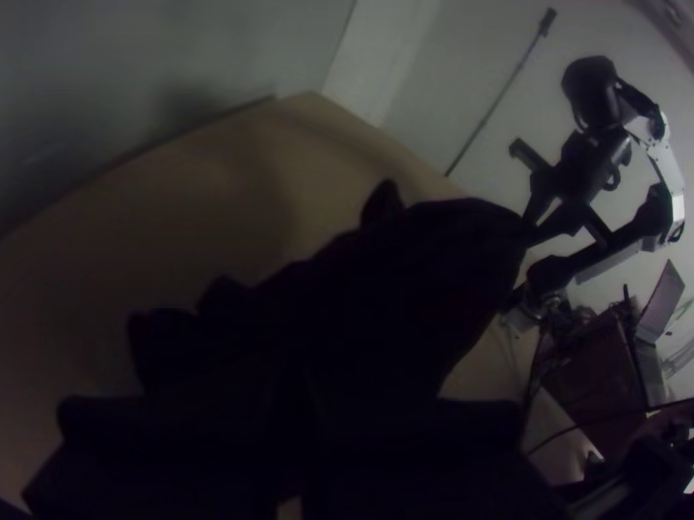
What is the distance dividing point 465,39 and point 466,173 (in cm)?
64.5

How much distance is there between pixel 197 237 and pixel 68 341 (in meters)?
0.219

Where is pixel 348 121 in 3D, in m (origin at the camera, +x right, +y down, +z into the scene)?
(0.012, -0.333, 0.757)

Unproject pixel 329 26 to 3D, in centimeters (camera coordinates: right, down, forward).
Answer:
(-2.1, -70.0, 82.1)

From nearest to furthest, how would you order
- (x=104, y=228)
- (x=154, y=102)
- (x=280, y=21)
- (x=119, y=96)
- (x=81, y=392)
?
(x=81, y=392) < (x=104, y=228) < (x=119, y=96) < (x=154, y=102) < (x=280, y=21)

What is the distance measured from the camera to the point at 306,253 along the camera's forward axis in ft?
1.546

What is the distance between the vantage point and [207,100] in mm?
640

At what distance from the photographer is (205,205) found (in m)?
0.449

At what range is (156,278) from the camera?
355 millimetres

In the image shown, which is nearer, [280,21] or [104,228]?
[104,228]

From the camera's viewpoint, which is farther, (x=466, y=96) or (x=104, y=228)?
(x=466, y=96)

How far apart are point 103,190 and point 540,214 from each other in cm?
58.1

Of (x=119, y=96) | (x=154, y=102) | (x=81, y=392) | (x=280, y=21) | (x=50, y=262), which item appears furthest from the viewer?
(x=280, y=21)

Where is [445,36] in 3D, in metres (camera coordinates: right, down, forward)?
(0.518, -1.048, 1.272)

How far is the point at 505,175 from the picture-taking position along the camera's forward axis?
52.83 inches

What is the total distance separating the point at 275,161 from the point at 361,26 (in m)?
0.782

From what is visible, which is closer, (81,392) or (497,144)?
(81,392)

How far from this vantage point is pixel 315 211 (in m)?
0.528

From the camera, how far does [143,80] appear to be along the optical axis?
449mm

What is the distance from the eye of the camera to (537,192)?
0.326 m

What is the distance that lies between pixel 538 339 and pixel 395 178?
444 mm

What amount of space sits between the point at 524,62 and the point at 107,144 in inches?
57.09

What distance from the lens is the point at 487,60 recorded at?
1186mm
